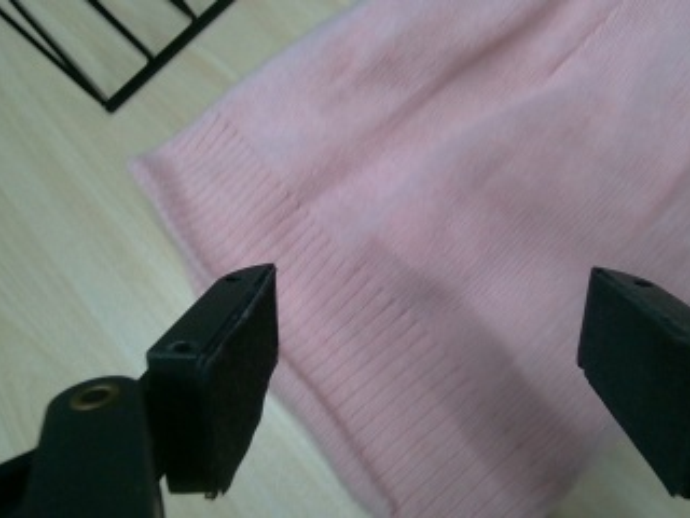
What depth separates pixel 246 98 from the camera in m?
0.187

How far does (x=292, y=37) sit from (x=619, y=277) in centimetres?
19.2

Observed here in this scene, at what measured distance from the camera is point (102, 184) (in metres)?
0.232

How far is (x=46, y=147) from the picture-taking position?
251mm

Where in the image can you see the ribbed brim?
[380,357]

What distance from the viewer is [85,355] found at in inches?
8.12

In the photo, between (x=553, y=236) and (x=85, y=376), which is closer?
(x=553, y=236)

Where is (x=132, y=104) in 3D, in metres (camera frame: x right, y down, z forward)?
(-0.106, -0.077, 0.243)

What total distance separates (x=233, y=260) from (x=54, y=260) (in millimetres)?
106

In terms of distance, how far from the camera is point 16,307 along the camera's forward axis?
0.737 feet

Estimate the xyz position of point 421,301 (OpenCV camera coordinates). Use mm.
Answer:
(26, 14, 158)

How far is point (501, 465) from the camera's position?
0.140 metres

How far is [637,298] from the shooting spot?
0.079m

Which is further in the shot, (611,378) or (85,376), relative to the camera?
(85,376)

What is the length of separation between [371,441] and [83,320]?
140 millimetres

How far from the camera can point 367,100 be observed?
0.567ft

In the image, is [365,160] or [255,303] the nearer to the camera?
[255,303]

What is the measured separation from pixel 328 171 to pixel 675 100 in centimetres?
12.5
